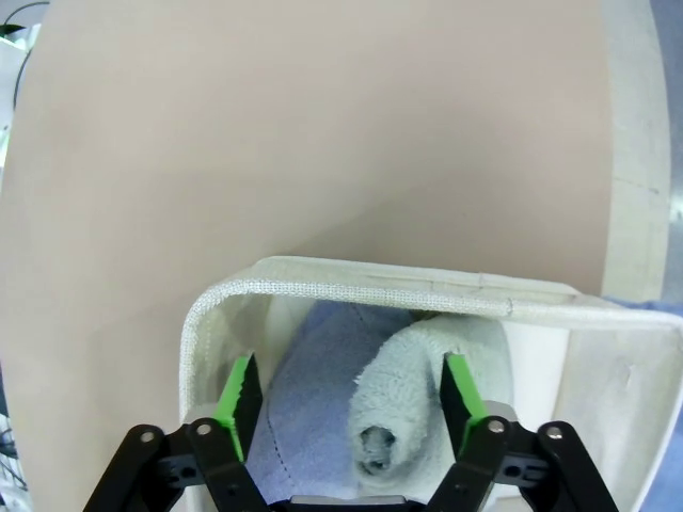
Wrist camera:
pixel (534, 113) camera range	28.1 cm
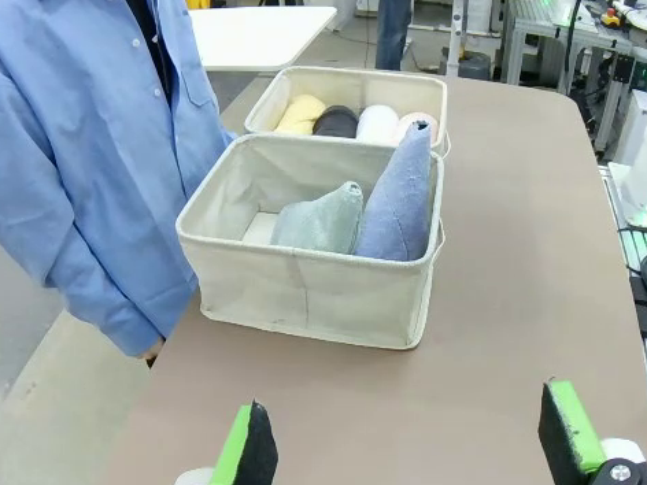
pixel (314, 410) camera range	51.2 cm
